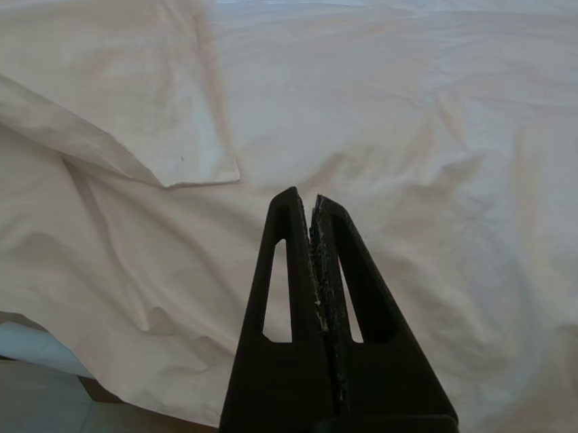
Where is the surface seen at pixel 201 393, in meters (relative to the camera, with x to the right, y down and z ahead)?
(-0.071, 0.143, 0.347)

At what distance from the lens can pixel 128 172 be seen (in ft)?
1.13

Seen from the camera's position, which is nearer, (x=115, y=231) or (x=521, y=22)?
(x=115, y=231)

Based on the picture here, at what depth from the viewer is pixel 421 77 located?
0.45m

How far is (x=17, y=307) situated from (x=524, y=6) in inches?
28.48

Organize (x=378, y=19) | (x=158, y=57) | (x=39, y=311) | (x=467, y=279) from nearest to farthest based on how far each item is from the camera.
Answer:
(x=39, y=311), (x=467, y=279), (x=158, y=57), (x=378, y=19)

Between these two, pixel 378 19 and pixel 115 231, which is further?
pixel 378 19

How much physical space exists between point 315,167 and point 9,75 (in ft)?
0.76

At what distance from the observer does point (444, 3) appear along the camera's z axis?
639 millimetres

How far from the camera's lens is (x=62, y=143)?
318 mm

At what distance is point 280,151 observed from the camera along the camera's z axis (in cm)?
37.4

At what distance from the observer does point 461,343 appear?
37.3 cm

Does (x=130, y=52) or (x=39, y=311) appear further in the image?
(x=130, y=52)

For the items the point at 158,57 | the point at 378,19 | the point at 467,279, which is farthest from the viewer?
the point at 378,19

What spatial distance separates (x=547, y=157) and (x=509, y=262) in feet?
0.33

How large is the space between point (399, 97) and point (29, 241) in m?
0.34

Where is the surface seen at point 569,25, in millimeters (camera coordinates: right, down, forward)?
(351, -239, 562)

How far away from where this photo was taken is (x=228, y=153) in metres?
0.38

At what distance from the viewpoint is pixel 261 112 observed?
1.335 ft

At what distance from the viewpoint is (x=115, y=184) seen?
0.36m

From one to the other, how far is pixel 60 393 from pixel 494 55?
88.3cm

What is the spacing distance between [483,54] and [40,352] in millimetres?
557

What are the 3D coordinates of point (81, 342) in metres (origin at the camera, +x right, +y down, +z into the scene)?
(-0.166, 0.101, 0.342)
